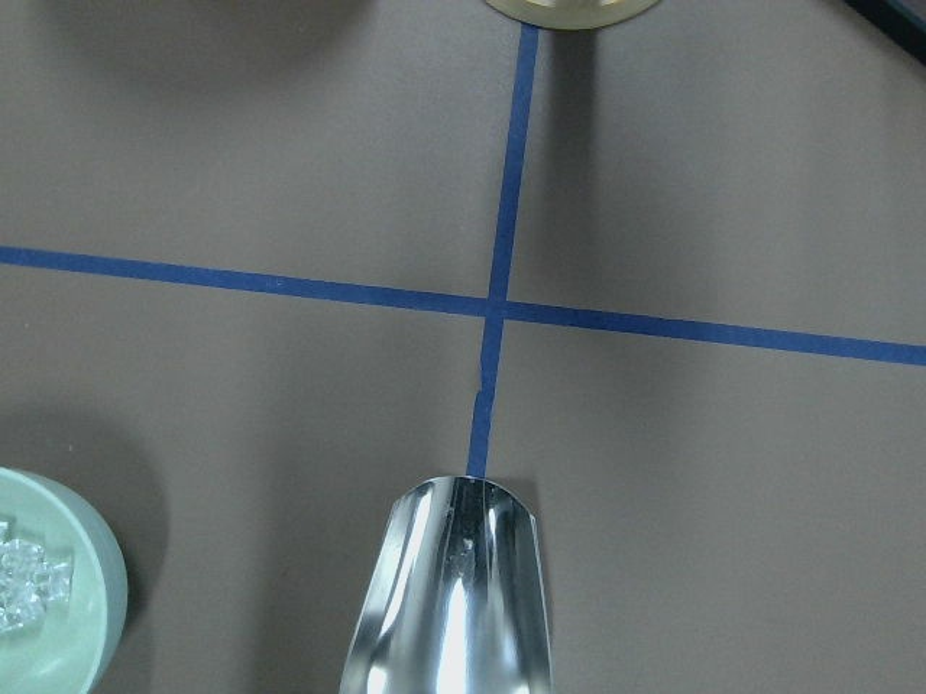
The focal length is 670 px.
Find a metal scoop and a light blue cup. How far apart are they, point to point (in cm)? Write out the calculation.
Metal scoop: pixel (452, 622), depth ≈ 32.0 cm
Light blue cup: pixel (62, 657), depth ≈ 35.5 cm
Difference across the image ≈ 21.1 cm
Depth difference = 35.5 − 32.0 = 3.5 cm
Straight-line distance = √(difference across the image² + depth difference²) = √(21.1² + 3.5²) = 21.4 cm
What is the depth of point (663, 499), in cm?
34.8
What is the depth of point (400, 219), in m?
0.36
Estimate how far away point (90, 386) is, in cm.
36.7
